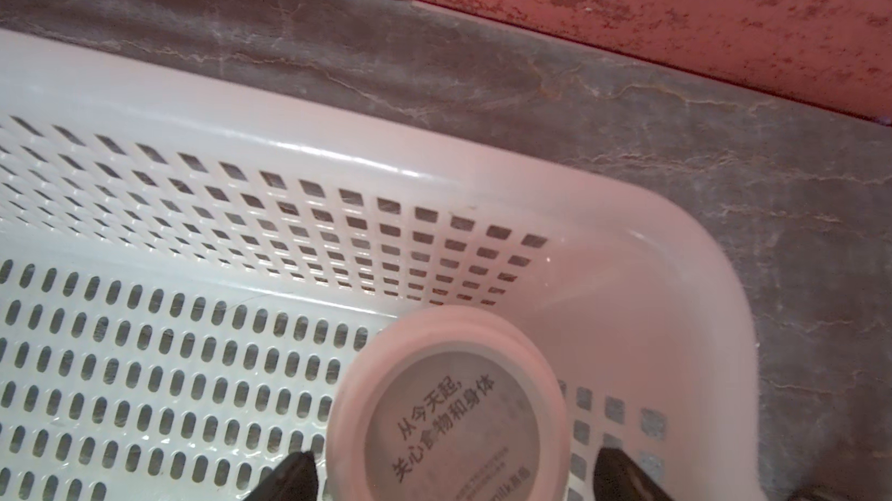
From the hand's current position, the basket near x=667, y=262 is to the right.
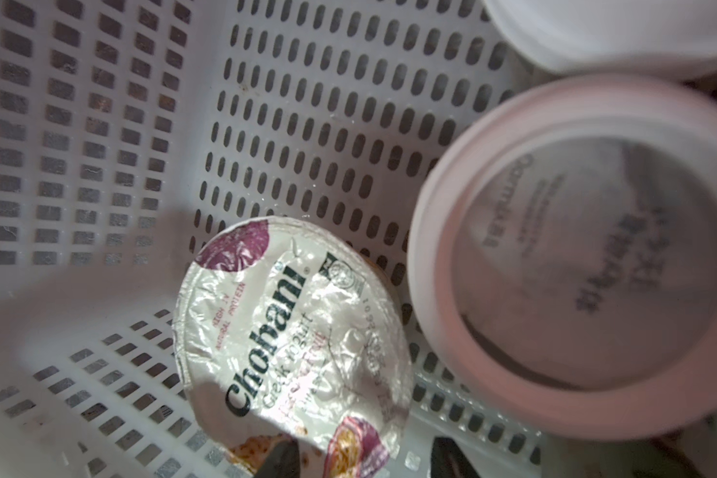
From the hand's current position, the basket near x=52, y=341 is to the left.
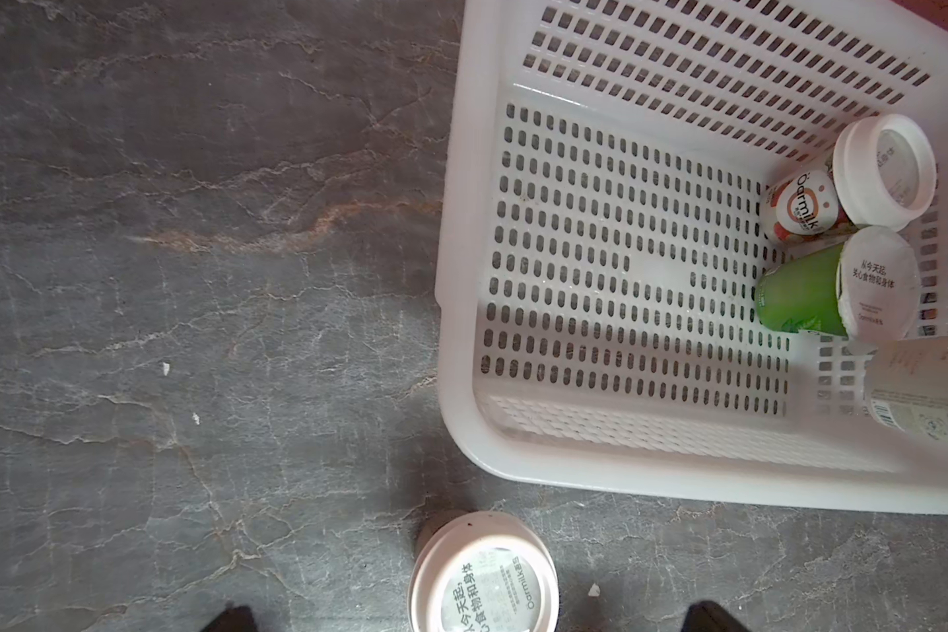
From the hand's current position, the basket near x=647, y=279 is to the right.
